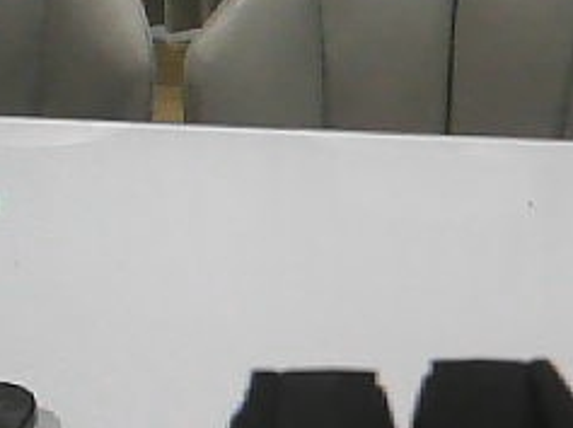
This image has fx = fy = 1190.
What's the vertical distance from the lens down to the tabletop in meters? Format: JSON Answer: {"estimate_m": 0.278}
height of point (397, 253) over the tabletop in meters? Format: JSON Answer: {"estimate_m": 0.000}
